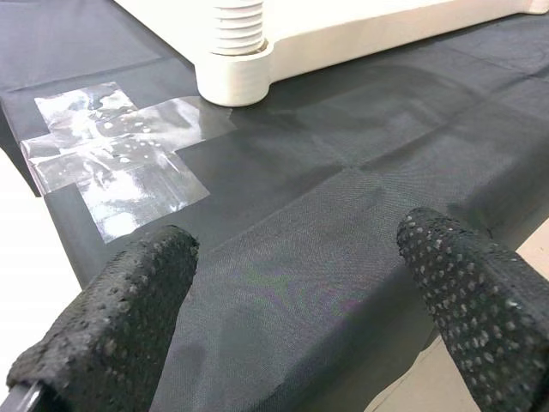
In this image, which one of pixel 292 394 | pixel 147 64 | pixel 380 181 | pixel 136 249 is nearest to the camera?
pixel 136 249

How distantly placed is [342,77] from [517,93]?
0.546 ft

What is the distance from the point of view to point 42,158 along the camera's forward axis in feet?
0.75

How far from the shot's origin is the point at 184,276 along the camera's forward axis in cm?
9.1

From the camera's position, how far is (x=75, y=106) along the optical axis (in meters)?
0.27

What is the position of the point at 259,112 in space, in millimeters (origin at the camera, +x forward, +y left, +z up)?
(277, 16, 72)

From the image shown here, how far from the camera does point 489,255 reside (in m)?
0.07

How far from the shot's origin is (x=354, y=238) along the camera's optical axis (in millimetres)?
195

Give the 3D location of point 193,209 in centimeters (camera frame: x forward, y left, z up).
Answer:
(20.4, 5.1, -0.4)

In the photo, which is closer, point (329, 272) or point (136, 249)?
point (136, 249)

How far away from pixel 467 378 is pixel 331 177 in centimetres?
16.5

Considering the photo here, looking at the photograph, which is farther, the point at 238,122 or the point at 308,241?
the point at 238,122

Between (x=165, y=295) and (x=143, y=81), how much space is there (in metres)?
0.27

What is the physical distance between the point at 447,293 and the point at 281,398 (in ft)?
0.31

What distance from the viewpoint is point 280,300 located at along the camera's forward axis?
16.7 centimetres

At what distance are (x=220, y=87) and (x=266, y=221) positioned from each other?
0.416 ft

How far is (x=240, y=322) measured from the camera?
0.16 meters

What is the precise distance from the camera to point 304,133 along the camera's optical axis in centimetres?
26.1

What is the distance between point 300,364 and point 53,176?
0.623 feet

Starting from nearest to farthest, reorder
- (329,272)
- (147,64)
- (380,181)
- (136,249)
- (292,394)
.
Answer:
(136,249)
(292,394)
(329,272)
(380,181)
(147,64)

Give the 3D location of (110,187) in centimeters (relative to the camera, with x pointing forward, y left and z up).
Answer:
(21.3, 10.6, 0.9)

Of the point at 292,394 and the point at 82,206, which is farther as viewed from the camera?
the point at 82,206

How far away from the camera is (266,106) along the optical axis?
283 mm
